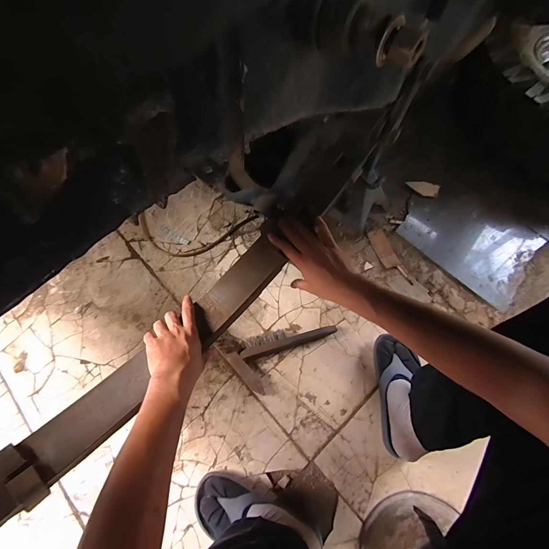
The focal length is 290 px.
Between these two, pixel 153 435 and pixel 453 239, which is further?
pixel 453 239

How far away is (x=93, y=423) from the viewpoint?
36.8 centimetres

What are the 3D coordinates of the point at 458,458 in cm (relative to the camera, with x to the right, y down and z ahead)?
(35.5, 35.6, 56.6)

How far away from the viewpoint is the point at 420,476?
57.0 cm

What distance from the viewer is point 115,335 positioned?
687 millimetres

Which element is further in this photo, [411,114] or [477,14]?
[411,114]

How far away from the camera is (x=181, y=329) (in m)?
0.439

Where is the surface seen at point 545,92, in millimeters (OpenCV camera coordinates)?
(703, -471, 790)

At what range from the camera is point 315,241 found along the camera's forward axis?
1.618 feet

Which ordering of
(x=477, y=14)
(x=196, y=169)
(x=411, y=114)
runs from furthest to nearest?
(x=411, y=114) → (x=477, y=14) → (x=196, y=169)

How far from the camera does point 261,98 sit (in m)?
0.230

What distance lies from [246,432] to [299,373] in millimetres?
167

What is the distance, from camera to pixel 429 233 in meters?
0.848

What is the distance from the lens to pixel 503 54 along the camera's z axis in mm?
830

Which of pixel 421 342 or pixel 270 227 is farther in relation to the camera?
pixel 270 227

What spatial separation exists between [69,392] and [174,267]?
1.194ft

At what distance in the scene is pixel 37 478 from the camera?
12.42 inches

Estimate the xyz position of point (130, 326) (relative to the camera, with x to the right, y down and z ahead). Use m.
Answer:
(-0.349, 0.127, 0.698)

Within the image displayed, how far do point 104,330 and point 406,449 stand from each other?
69.3 cm

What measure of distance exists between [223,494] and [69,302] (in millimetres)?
562

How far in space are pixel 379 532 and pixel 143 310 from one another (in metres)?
0.658

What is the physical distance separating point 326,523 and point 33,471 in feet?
1.629

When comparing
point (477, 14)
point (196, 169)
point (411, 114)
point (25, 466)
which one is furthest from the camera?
point (411, 114)
